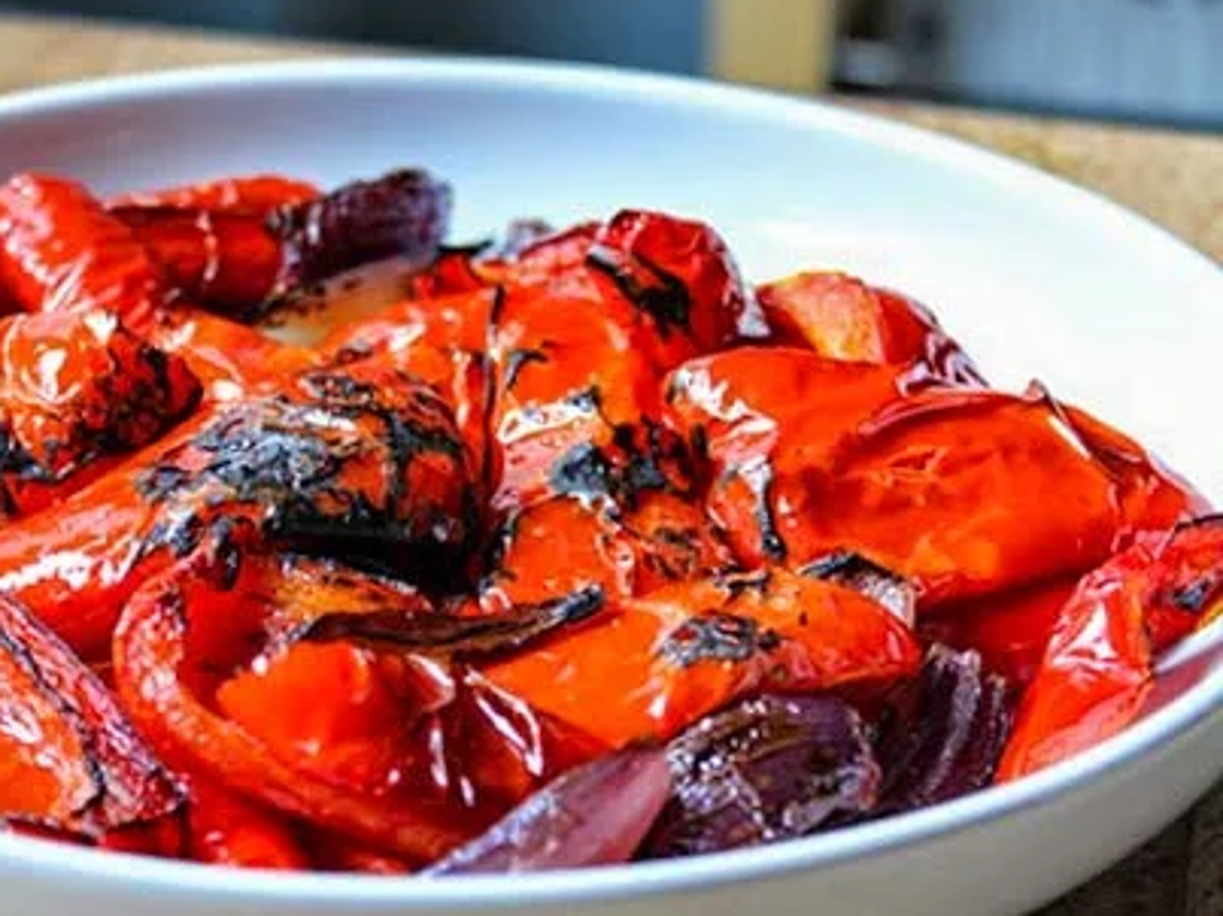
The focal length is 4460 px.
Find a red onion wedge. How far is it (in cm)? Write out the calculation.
Pixel: (572, 820)
Endpoints: (423, 875), (669, 777)
Size in pixels = √((669 − 423)² + (875 − 777)²) = 265 px
Real size ≈ 3.4 cm
Depth = focal length × real size / size in pixels = 4460 × 3.4 / 265 = 57.2 cm
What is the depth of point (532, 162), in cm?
81.1
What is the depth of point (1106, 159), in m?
0.892
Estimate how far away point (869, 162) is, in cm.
78.5
